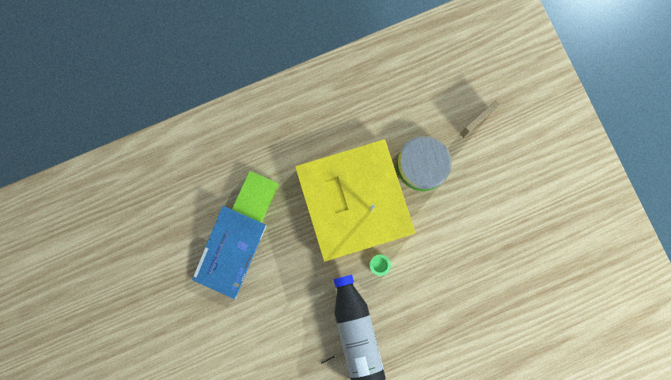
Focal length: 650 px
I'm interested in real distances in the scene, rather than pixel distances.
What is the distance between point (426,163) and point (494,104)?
about 14.1 cm
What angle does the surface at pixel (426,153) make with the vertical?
about 90°
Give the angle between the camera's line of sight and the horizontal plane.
about 82°
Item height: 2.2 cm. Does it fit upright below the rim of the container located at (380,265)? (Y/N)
N
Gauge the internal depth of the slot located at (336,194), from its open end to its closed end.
about 0.3 cm
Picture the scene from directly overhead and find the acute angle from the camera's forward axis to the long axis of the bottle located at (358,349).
about 15°
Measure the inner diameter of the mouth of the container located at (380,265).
about 2.4 cm
